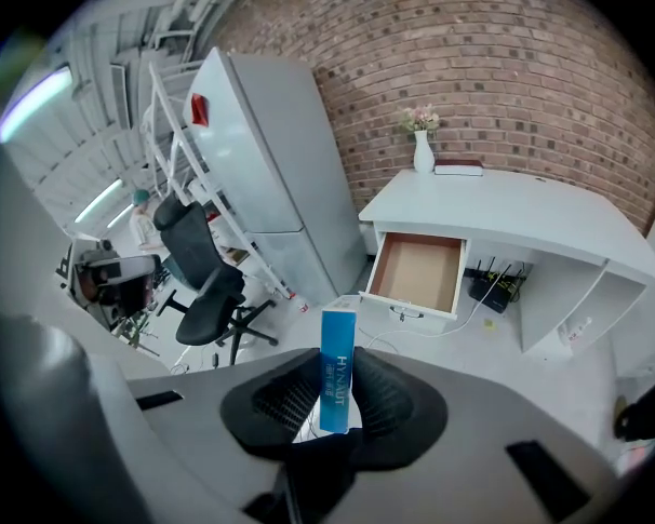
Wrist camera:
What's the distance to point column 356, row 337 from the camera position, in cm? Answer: 101.4 centimetres
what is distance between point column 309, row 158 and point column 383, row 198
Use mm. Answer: 446 millimetres
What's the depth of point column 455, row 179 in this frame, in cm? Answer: 56.8 centimetres
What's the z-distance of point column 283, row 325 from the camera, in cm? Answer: 128.5 centimetres
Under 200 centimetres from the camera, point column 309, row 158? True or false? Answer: true
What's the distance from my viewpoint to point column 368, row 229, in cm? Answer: 131.6 centimetres
